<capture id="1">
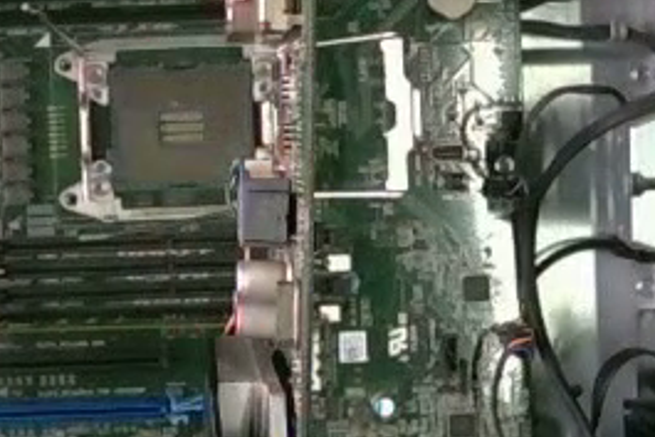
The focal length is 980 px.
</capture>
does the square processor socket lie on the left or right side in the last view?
Left
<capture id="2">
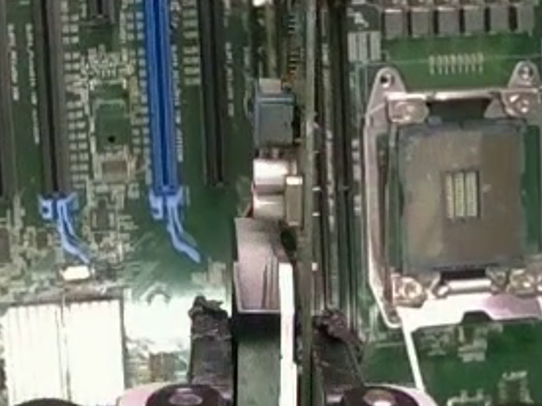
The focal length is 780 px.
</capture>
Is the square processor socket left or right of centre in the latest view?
Right
